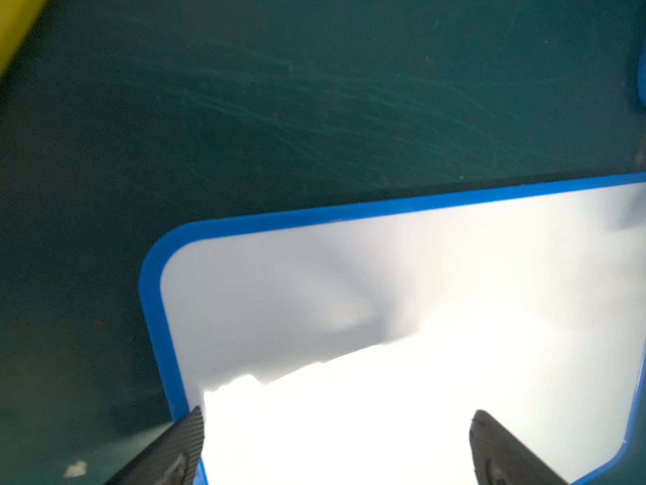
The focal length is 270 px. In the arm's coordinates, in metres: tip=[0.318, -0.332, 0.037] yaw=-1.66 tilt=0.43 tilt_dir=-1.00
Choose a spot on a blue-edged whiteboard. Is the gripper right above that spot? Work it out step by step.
Blue-edged whiteboard: pixel (343, 325)
Where the gripper would land: (316, 370)
Offset right in the image: about 0.012 m
Offset up in the image: about 0.017 m
Image right, in the arm's axes = (cos(yaw), sin(yaw)) = (cos(-1.66), sin(-1.66)) = (-0.089, -0.996)
Image up, in the arm's axes = (-sin(yaw), cos(yaw)) = (0.996, -0.089)
Move = offset right * image right + offset up * image up = 0.012 * (-0.089, -0.996) + 0.017 * (0.996, -0.089) = (0.016, -0.013) m
New position = tip + move = (0.318, -0.332) + (0.016, -0.013) = (0.334, -0.345) m
Distance to move = sqrt(0.016^2 + (-0.013)^2) = 0.021 m
Lined up (within 0.02 m)? 0.021 >= 0.02, so no
